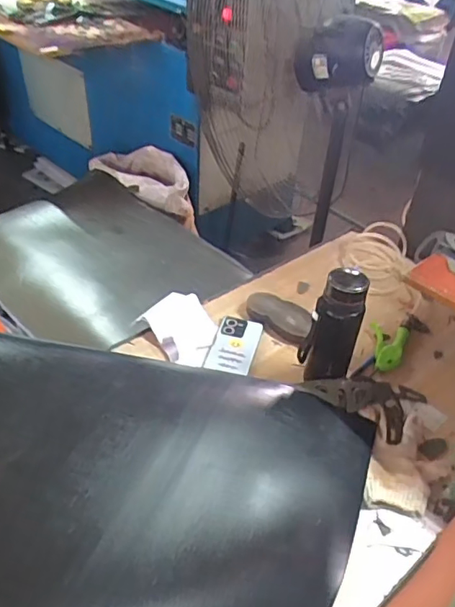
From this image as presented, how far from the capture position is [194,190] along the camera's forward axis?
7.471ft

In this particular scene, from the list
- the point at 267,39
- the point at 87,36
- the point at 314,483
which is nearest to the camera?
the point at 314,483

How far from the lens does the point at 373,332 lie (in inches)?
42.93

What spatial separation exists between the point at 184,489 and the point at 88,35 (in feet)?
5.748

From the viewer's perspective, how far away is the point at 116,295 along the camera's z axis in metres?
1.450

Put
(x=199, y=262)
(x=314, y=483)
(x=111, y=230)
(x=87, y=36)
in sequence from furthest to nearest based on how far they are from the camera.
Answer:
(x=87, y=36), (x=111, y=230), (x=199, y=262), (x=314, y=483)

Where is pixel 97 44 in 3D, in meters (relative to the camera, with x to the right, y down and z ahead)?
(-0.444, -0.884, 1.927)

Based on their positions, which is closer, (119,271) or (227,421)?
(227,421)

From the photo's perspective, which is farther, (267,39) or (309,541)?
(267,39)

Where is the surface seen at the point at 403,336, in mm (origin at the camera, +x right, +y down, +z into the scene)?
(344, 65, 1044)

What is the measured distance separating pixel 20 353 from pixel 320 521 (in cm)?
47.2

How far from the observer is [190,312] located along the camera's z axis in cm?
106.1

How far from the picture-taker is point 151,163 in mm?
2232

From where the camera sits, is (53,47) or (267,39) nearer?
(267,39)

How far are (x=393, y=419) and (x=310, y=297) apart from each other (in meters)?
0.370

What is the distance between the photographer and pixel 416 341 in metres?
1.067

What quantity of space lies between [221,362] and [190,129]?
55.11 inches

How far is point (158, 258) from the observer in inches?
61.51

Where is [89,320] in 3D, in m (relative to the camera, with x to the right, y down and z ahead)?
(-0.363, 0.047, 1.423)

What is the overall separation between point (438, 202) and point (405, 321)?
1.061ft

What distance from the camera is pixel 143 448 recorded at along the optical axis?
0.706 meters

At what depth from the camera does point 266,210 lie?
158.2 centimetres

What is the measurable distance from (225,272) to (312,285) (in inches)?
16.06
